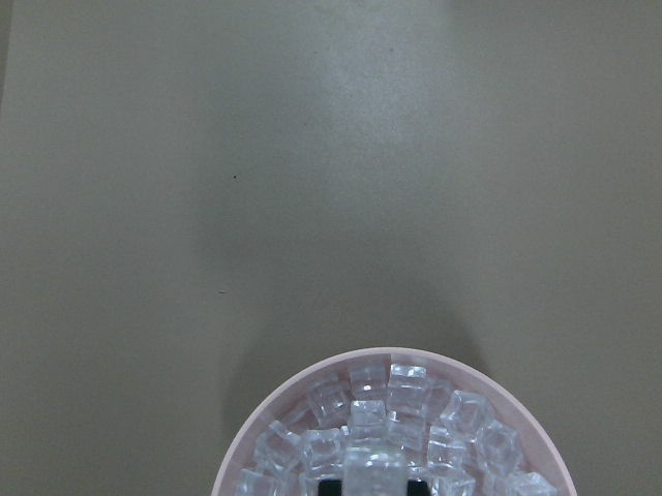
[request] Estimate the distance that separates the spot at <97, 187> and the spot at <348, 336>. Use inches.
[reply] roughly 9.5 in
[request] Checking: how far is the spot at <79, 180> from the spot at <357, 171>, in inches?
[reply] roughly 9.2 in
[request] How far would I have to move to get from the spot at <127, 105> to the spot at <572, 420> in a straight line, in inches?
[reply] roughly 17.2 in
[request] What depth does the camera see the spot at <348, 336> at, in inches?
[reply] roughly 14.5 in
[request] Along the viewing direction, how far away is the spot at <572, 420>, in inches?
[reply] roughly 13.8 in
